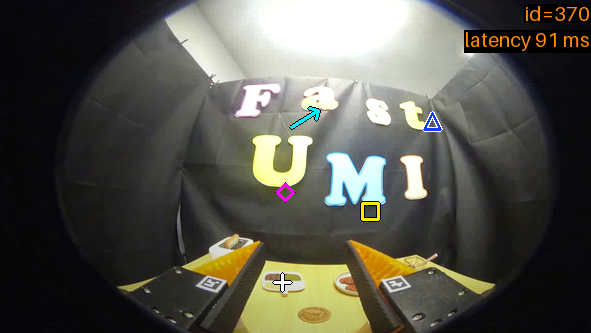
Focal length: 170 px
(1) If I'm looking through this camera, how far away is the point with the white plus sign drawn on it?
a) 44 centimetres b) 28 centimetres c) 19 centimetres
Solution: a
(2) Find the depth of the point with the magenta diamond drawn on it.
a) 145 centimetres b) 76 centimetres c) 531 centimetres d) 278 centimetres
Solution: b
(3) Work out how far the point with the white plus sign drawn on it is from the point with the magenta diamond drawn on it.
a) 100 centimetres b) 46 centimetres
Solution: b
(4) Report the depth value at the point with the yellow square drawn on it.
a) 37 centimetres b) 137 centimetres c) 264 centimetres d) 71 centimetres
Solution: d
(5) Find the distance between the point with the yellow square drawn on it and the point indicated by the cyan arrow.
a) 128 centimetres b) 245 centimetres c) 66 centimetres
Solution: c
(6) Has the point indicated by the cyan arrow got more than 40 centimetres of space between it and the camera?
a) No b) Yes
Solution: b
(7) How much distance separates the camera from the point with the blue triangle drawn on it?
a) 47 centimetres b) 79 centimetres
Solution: b
